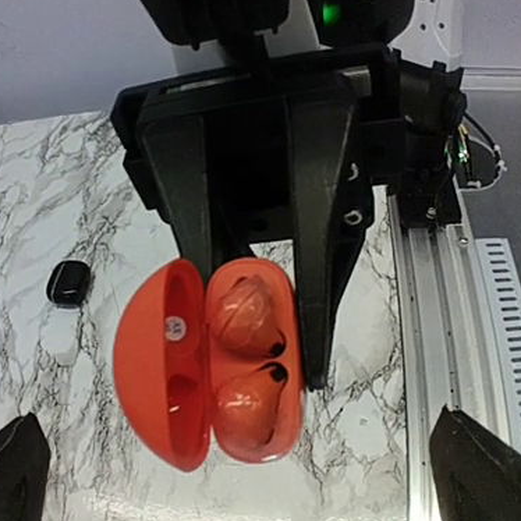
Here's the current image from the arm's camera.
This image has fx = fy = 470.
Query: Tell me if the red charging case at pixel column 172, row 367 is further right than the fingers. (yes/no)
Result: No.
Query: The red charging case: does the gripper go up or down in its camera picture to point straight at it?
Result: up
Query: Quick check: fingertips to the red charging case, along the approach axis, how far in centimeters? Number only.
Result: 0.7
